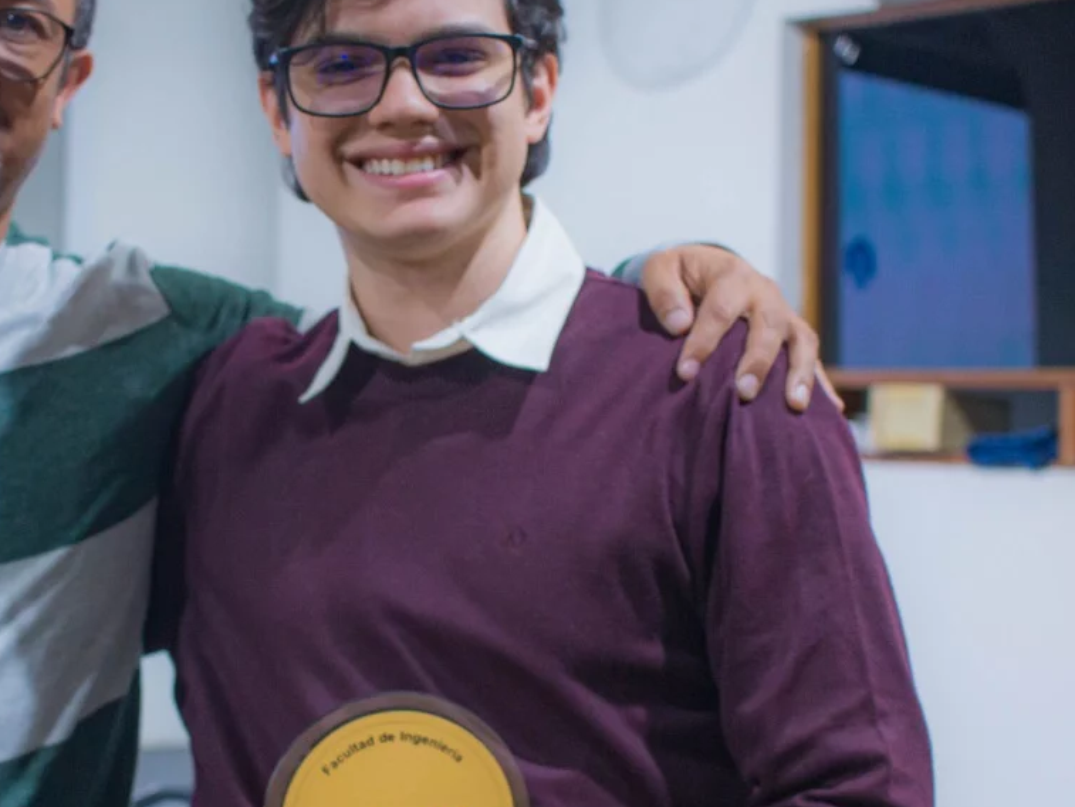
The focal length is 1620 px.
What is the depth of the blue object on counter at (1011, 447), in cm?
392.8
